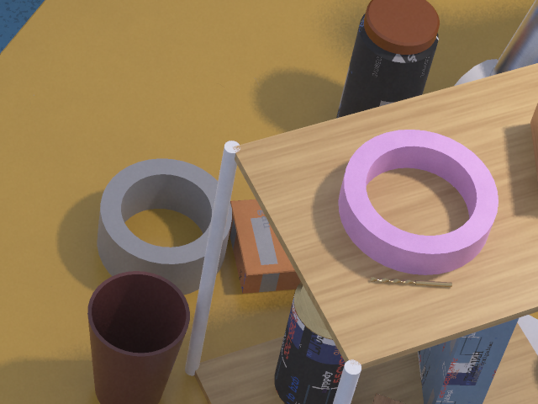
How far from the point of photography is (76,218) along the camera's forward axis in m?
1.58

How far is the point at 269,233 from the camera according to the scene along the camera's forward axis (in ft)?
5.11

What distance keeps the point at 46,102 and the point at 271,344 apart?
0.32 m

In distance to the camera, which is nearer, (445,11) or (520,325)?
(520,325)

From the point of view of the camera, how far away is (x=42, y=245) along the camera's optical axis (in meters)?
1.55

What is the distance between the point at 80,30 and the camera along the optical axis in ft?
5.60

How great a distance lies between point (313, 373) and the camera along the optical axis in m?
1.42

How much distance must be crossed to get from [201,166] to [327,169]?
371mm

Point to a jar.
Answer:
[390,55]

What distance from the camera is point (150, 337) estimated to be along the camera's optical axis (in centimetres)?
146.7

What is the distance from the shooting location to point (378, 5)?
1566mm

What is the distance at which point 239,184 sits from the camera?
5.319 ft

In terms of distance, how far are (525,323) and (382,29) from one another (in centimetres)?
27.8

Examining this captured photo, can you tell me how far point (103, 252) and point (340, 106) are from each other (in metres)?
0.27

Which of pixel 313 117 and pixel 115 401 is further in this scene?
pixel 313 117

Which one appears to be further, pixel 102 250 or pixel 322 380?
pixel 102 250

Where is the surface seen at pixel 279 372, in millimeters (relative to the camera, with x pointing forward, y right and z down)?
(1465, 8, 135)

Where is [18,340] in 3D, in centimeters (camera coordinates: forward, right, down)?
(149.4, -20.3, 11.2)
